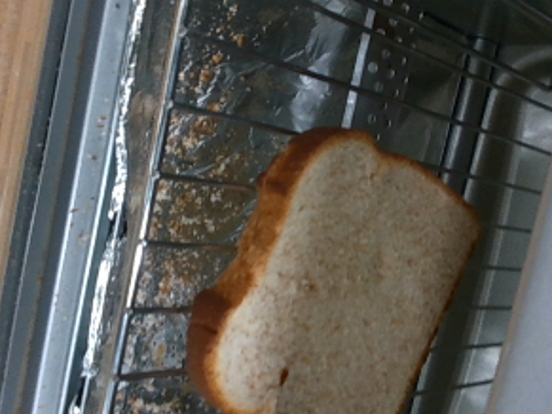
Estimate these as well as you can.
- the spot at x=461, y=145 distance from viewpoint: 12.5 in
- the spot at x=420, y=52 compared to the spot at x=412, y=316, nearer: The spot at x=412, y=316
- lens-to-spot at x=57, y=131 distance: 7.6 in
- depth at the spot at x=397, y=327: 7.9 in
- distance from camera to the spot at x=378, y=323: 7.6 in
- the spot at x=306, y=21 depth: 9.7 in
